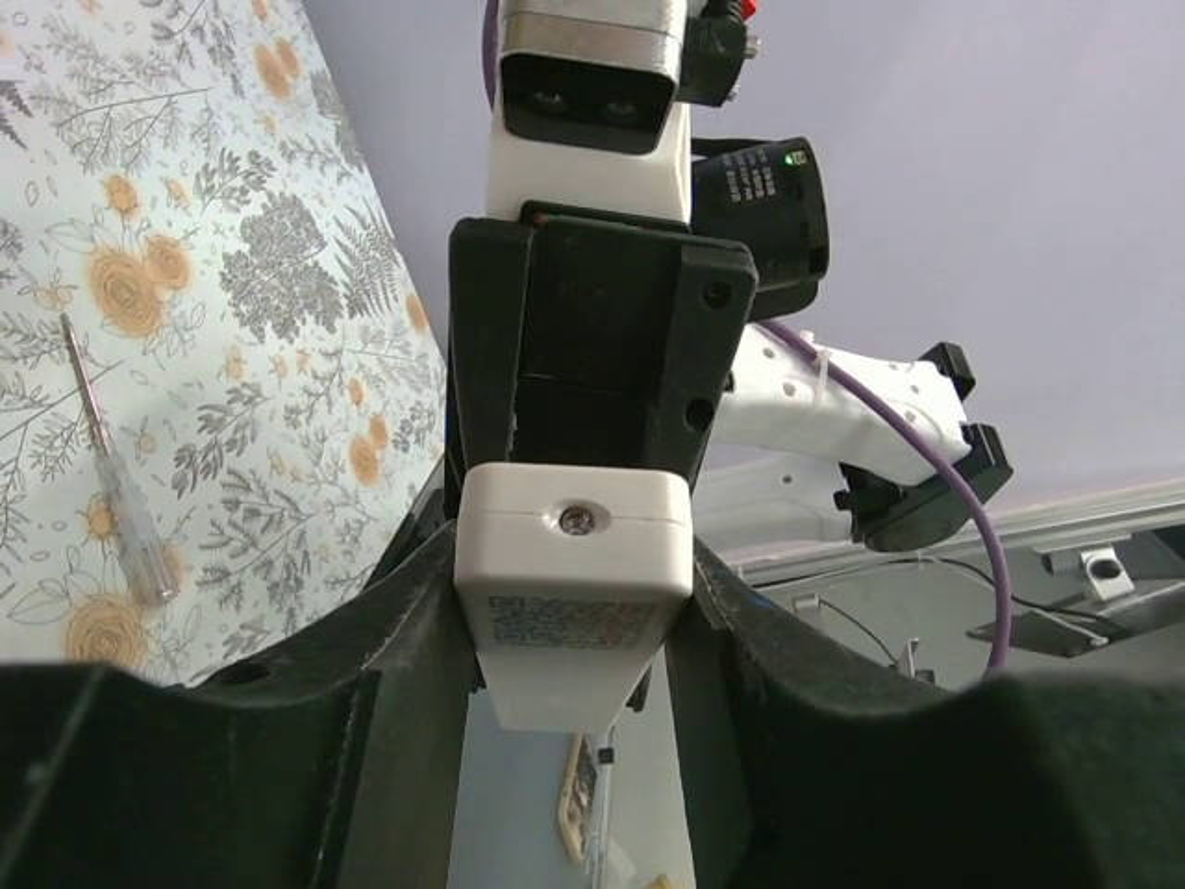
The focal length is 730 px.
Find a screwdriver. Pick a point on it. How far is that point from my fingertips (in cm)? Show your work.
Where the fingertips would meet: at (571, 539), depth ~ 14.9 cm
Screwdriver: at (141, 550), depth ~ 33.2 cm
Forward = object depth - fingertip depth = 33.2 - 14.9 = 18.3 cm
Right of the fingertips ~ -20.0 cm
Down from the fingertips ~ 2.8 cm
Total distance = sqrt(forward**2 + right**2 + down**2) = sqrt(18.3**2 + (-20.0)**2 + 2.8**2) = 27.3 cm
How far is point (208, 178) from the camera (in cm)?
44.5
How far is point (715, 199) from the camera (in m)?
0.269
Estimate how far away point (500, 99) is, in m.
0.176
